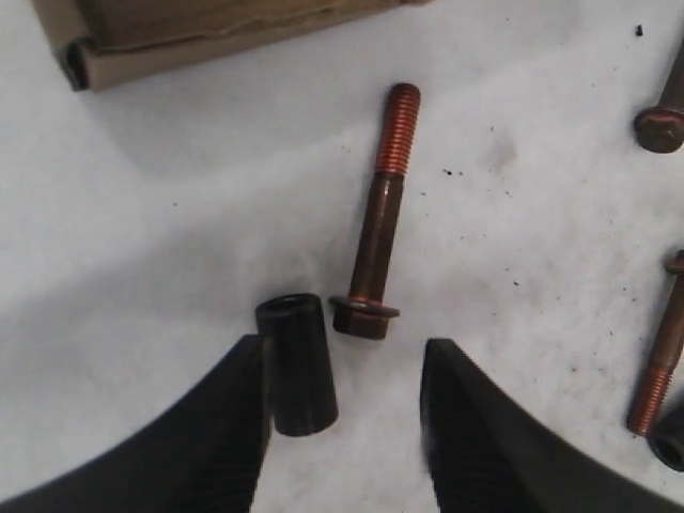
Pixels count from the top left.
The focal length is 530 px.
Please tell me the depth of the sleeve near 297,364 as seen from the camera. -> roughly 13.4cm
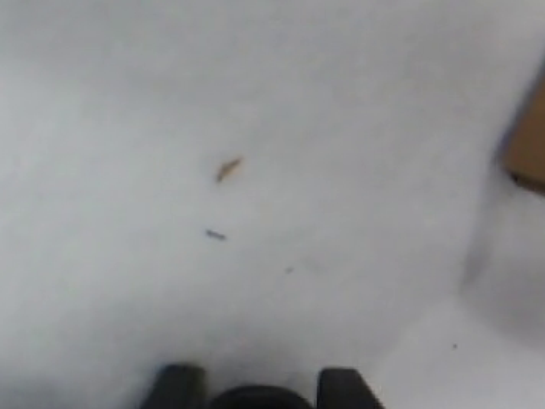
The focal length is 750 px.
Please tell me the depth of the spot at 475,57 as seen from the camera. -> roughly 12.0cm
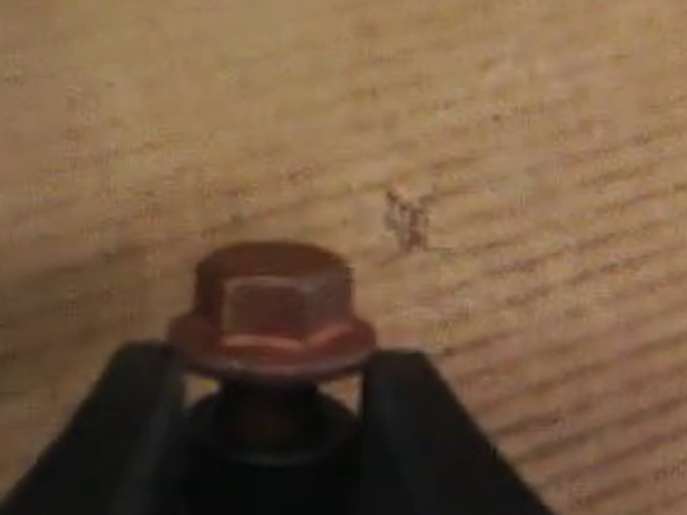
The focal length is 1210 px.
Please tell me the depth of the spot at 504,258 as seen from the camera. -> roughly 17.5cm
